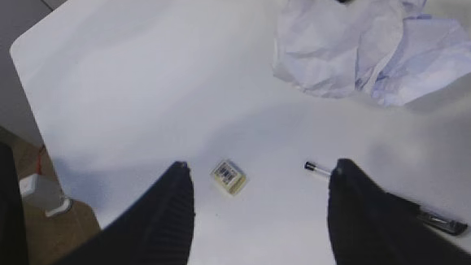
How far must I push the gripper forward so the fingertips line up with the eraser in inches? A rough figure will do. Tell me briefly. 10 inches.
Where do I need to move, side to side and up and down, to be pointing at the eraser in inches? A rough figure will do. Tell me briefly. 1 inch to the left and 8 inches down.
